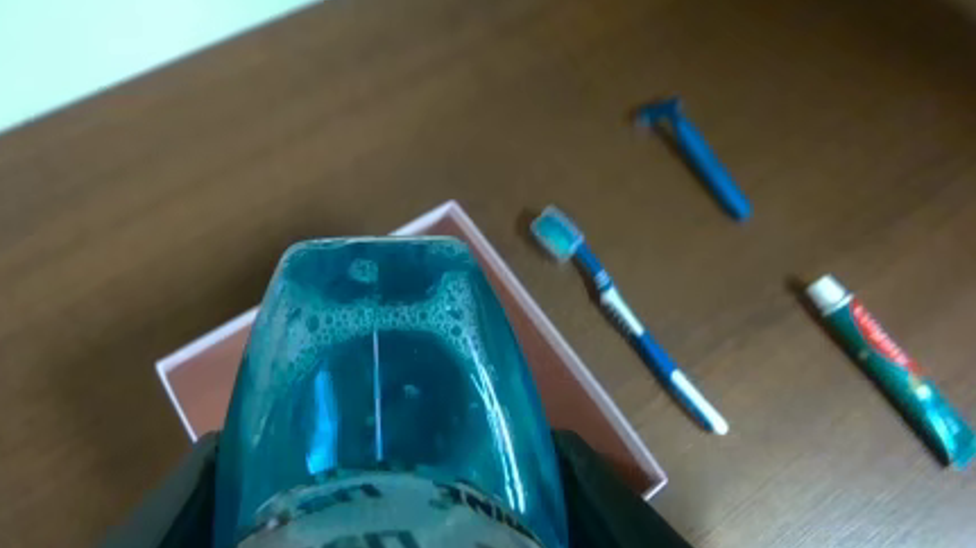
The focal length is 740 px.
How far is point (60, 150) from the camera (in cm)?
53.4
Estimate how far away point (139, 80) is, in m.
0.57
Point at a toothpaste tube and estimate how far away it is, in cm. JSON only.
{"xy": [891, 367], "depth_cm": 50.3}
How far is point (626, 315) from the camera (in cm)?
50.6
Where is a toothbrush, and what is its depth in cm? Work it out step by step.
Position in the image: (555, 229)
Edge pixels: (541, 216), (727, 430)
Size in pixels = √((727 - 541)² + (430 - 216)²) = 284 px
True size ≈ 18.8 cm
Distance from the camera = focal length · true size / size in pixels = 740 · 18.8 / 284 = 49.0 cm
